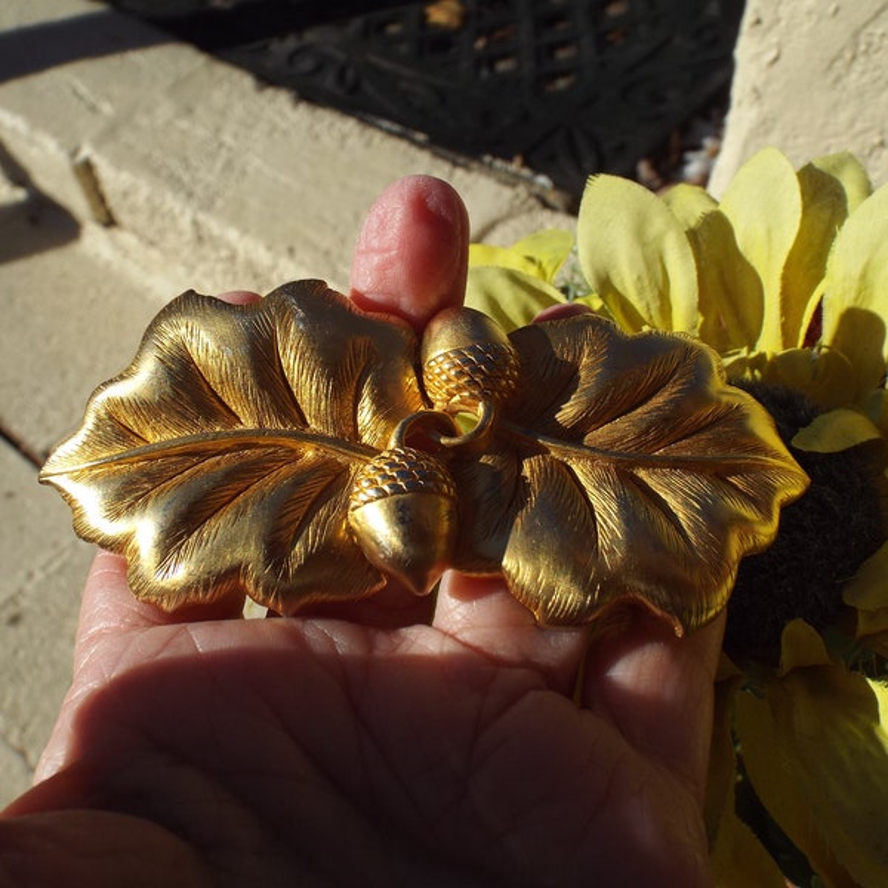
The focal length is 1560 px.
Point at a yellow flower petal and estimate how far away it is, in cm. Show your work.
Position in the image: (765, 230)
Edges: (761, 151), (773, 351)
Apparent size = sqrt((773 - 761)^2 + (351 - 151)^2) = 200 px
Real size ≈ 2.9 cm
Distance from the camera = focal length * real size / apparent size = 1560 * 2.9 / 200 = 22.6 cm
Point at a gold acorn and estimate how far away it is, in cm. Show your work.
Position in the image: (406, 515)
Edges: (392, 447), (421, 594)
Apparent size = sqrt((421 - 392)^2 + (594 - 447)^2) = 150 px
Real size ≈ 1.9 cm
Distance from the camera = focal length * real size / apparent size = 1560 * 1.9 / 150 = 19.8 cm
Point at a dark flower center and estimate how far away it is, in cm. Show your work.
Position in the image: (805, 537)
Edges: (770, 659), (820, 410)
Apparent size = sqrt((820 - 770)^2 + (659 - 410)^2) = 254 px
Real size ≈ 3.4 cm
Distance from the camera = focal length * real size / apparent size = 1560 * 3.4 / 254 = 20.9 cm
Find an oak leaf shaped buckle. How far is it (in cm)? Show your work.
Position in the image: (425, 459)
Edges: (64, 447), (804, 477)
Apparent size = sqrt((804 - 64)^2 + (477 - 447)^2) = 741 px
Real size ≈ 10.0 cm
Distance from the camera = focal length * real size / apparent size = 1560 * 10.0 / 741 = 21.1 cm
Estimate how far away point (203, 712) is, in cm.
20.3
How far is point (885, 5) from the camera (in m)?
0.258
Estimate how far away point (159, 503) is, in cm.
21.0
